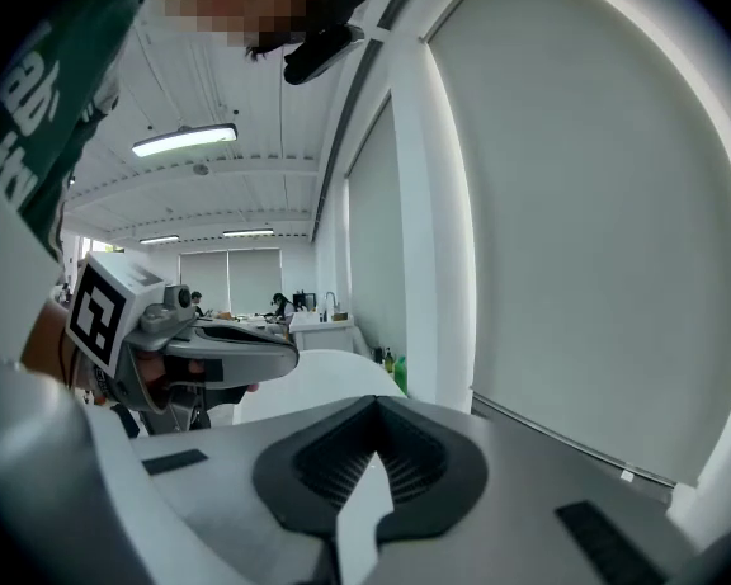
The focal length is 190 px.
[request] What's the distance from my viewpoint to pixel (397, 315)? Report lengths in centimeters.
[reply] Maybe 117.3 centimeters.
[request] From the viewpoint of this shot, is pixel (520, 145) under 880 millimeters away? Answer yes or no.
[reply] Yes.
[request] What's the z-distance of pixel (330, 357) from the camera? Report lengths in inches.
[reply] Looks like 40.9 inches.
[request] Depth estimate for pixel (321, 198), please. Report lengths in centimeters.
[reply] The camera is 310.8 centimeters from pixel (321, 198).
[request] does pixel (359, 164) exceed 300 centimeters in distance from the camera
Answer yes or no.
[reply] No.
